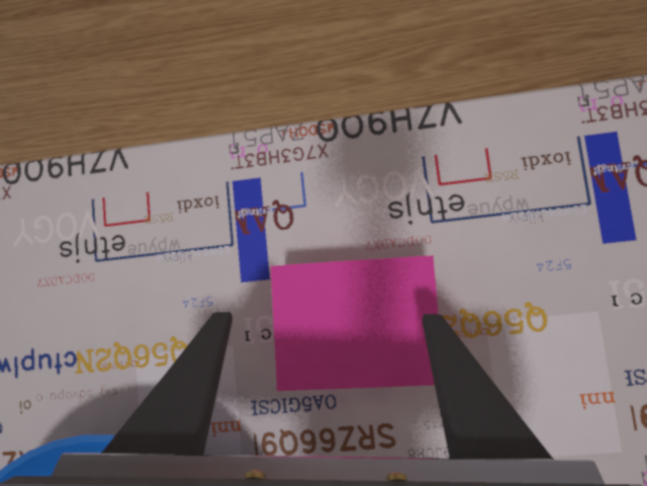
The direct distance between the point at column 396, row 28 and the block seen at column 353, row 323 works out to 118.8 cm.
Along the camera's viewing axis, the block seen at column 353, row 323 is 17.3 cm out.
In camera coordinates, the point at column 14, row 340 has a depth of 22.4 cm.
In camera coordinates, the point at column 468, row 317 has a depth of 20.3 cm.
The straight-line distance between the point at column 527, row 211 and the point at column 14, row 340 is 29.5 cm.
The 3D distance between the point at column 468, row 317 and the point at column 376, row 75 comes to 107.2 cm.
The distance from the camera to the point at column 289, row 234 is 21.5 cm.
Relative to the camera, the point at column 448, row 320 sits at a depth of 20.3 cm.
